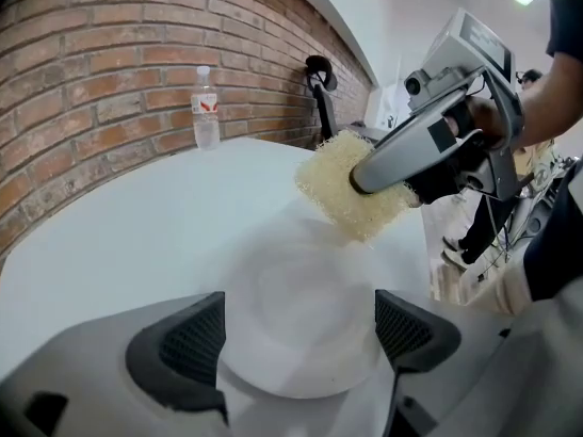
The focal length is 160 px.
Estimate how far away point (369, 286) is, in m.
0.130
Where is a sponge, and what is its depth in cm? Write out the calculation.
Position in the image: (321, 177)
Edges: (318, 147), (385, 224)
Size in the image = √((385 − 318)² + (224 − 147)²) = 102 px
Physical size ≈ 7.8 cm
Depth = focal length × physical size ÷ size in the image = 160 × 7.8 ÷ 102 = 12.2 cm
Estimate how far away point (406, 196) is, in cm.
11.9
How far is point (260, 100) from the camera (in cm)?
56.2
